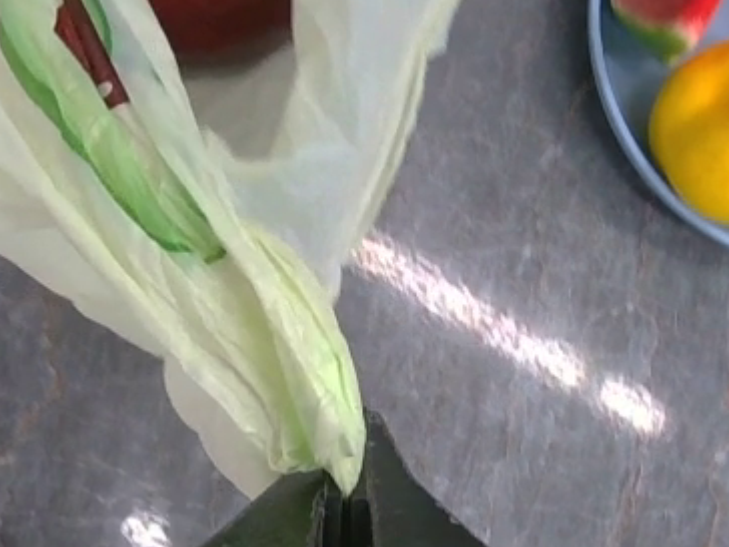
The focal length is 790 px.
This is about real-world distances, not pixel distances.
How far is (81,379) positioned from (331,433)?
20.7 centimetres

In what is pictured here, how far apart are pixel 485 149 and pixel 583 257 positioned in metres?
0.06

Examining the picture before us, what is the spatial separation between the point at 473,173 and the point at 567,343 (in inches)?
3.24

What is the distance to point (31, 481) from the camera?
0.28 metres

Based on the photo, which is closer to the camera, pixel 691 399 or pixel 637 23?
pixel 637 23

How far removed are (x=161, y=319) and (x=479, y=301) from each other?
225mm

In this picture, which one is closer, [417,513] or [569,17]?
[417,513]

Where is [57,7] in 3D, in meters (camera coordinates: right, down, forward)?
(-0.046, -0.040, 0.120)

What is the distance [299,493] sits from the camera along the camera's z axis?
3.99 inches

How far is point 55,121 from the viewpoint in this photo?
0.12m

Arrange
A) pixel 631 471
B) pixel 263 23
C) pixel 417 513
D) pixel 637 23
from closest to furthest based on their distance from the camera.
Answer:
pixel 417 513 < pixel 263 23 < pixel 637 23 < pixel 631 471

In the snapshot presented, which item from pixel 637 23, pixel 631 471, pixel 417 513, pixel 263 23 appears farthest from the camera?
pixel 631 471

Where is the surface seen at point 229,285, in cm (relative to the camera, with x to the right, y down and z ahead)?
(-2.0, 0.2, 11.7)

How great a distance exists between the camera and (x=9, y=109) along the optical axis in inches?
4.70

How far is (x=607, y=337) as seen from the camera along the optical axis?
0.34 meters

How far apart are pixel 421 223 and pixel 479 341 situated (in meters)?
0.05

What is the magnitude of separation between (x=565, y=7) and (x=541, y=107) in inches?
1.82

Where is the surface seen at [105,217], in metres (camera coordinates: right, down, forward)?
(-0.039, -0.008, 0.117)

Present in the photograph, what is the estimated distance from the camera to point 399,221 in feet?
1.06

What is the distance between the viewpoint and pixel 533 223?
0.34m

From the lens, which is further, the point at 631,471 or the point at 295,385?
the point at 631,471

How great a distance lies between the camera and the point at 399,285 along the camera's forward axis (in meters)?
0.32

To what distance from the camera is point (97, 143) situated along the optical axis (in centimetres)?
11.7
